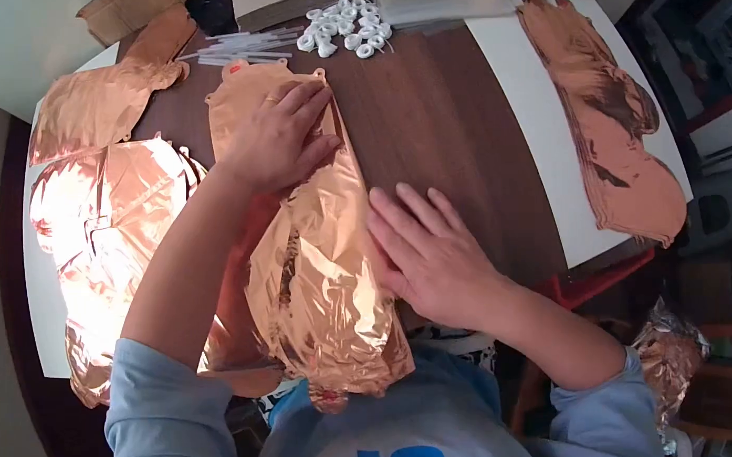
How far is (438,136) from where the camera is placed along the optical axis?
344 millimetres

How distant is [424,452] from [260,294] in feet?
0.75

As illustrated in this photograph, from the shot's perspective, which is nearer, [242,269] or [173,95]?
[242,269]

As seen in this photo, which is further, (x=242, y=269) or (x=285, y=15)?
(x=285, y=15)

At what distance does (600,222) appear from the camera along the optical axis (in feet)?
1.08

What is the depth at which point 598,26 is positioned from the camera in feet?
1.21

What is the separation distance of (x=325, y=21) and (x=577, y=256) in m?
0.44

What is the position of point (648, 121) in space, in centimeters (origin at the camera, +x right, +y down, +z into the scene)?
(46.4, -16.7, 35.1)

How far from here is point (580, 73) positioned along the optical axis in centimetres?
34.9

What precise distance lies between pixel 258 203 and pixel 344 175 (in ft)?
0.33

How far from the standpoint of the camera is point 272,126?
303 millimetres

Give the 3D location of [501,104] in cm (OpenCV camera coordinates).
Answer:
(16.9, -15.2, 35.3)

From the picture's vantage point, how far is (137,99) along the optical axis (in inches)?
14.08

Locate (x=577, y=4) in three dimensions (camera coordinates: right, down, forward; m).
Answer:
(0.383, -0.393, 0.374)

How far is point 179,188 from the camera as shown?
1.103ft

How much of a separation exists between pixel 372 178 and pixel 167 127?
0.927 ft

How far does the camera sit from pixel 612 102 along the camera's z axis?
0.35m

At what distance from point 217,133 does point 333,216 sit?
7.05 inches

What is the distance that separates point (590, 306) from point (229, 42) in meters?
1.14

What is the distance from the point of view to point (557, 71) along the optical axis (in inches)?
13.83
